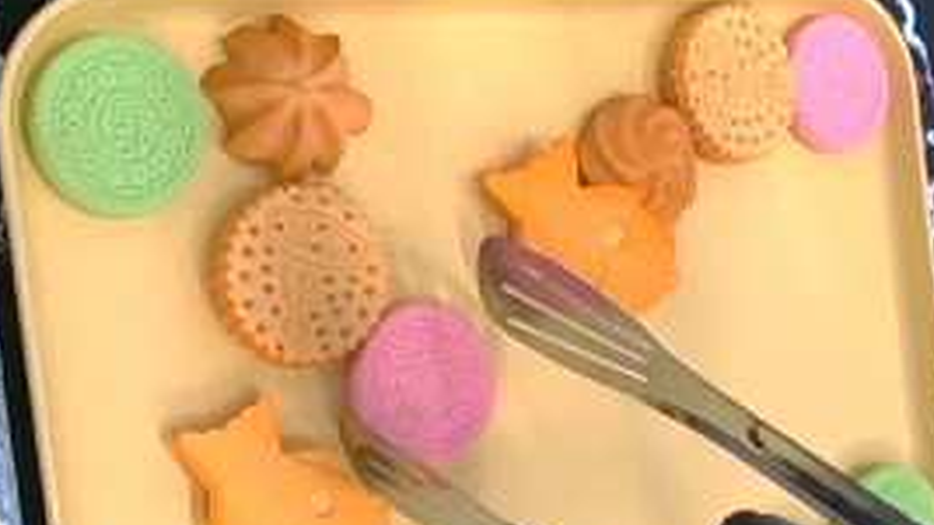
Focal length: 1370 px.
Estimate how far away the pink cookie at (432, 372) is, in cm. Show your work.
Real span ≈ 4.0 cm
Opposite edges: (391, 442), (465, 319)
Span in the image = √((465 − 391)² + (442 − 319)²) = 144 px
Depth = focal length × real span / span in the image = 1370 × 4.0 / 144 = 38.1 cm
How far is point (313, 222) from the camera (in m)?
0.347
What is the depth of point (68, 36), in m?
0.327
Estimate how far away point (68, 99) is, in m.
0.321
